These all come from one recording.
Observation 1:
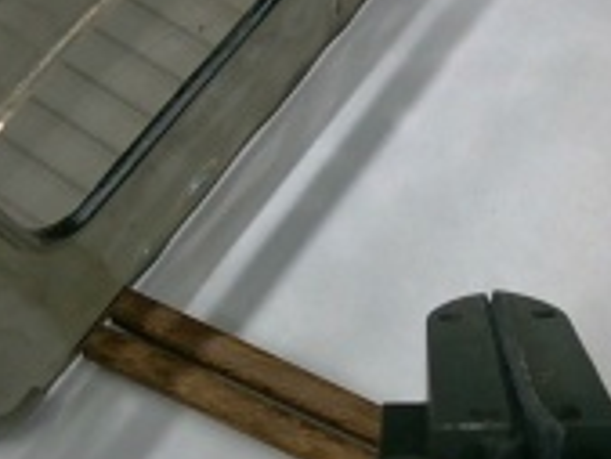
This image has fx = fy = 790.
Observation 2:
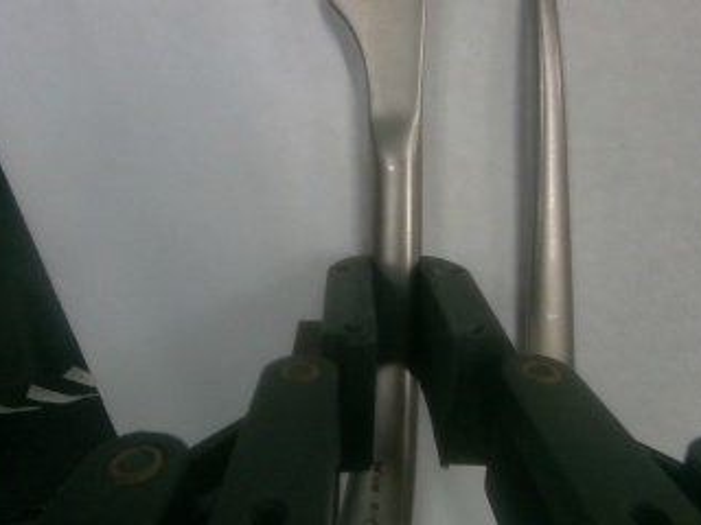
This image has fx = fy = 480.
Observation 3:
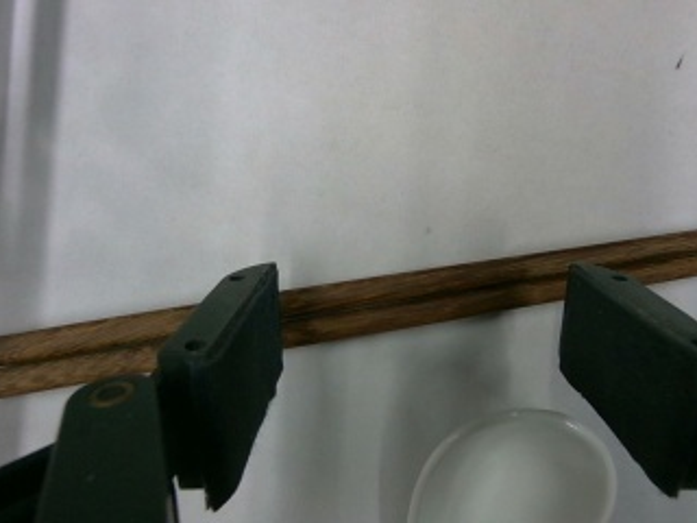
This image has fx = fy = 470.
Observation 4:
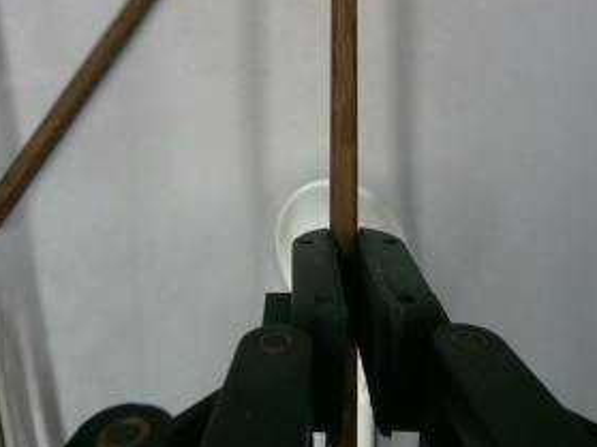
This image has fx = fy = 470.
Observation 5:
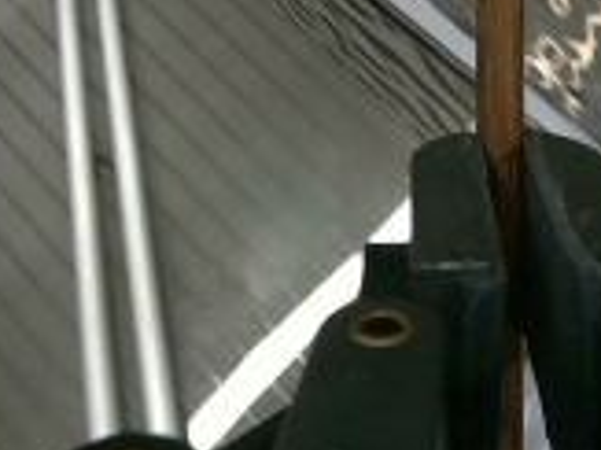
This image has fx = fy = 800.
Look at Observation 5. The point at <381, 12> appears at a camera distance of 17.7 cm.
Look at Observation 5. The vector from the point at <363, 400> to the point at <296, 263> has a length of 17.8 cm.
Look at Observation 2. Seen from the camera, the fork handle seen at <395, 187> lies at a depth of 9.1 cm.
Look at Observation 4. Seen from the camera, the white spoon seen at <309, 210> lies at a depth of 16.3 cm.
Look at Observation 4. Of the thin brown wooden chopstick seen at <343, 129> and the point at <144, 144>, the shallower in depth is the thin brown wooden chopstick seen at <343, 129>.
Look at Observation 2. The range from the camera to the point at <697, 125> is 11.0 cm.
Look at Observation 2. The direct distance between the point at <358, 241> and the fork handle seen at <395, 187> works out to 2.3 cm.
